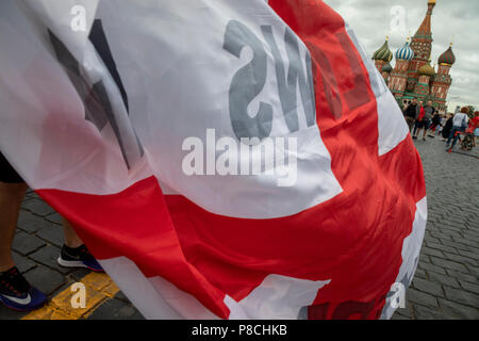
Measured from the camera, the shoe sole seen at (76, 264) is 154.4cm away.
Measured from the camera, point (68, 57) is 85.1cm away.
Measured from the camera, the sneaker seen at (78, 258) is 154.2cm away.
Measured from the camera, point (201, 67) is 94.2cm away.
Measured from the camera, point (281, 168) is 103.1cm away.
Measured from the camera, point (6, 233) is 122.9cm away.
